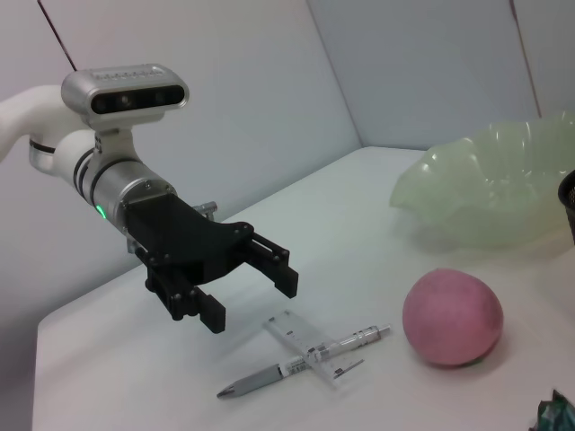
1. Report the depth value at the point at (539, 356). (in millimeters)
That's 350 mm.
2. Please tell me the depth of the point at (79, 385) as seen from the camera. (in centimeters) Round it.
Roughly 56 cm from the viewpoint.
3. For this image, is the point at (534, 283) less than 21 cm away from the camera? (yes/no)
No
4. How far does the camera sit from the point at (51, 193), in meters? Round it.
Looks like 0.80 m.
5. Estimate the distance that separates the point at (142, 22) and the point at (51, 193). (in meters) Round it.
approx 0.28 m
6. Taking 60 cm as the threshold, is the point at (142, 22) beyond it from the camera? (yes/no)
Yes
